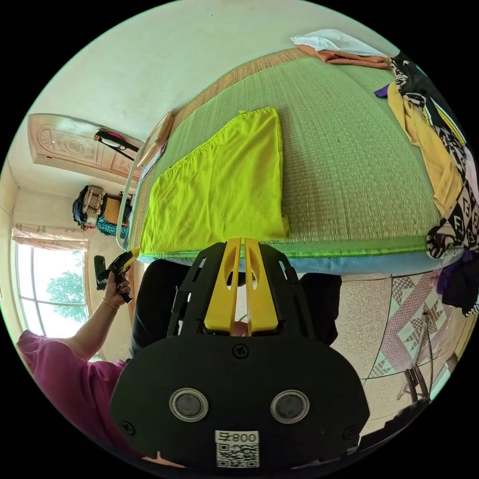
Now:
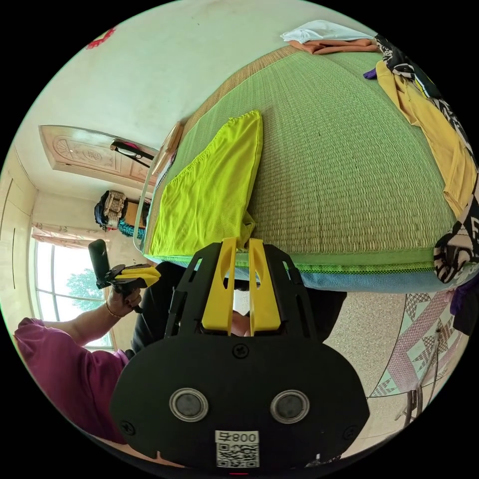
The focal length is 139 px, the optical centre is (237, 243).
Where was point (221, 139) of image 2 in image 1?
[233, 131]
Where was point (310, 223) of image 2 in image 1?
[337, 216]
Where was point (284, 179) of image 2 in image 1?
[310, 177]
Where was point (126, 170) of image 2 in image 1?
[107, 163]
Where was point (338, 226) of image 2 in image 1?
[360, 219]
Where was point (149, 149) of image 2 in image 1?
[134, 140]
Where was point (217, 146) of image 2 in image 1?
[228, 138]
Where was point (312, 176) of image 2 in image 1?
[336, 177]
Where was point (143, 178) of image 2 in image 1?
[125, 172]
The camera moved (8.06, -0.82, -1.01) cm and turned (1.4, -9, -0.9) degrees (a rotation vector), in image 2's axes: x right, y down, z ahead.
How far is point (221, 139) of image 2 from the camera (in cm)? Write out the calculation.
Same point in image 1: (233, 131)
Lens distortion: too large to triangulate
Depth by eye ≈ 30.4 cm
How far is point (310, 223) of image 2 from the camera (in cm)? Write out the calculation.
Same point in image 1: (337, 216)
Lens distortion: too large to triangulate
Depth by eye ≈ 15.3 cm
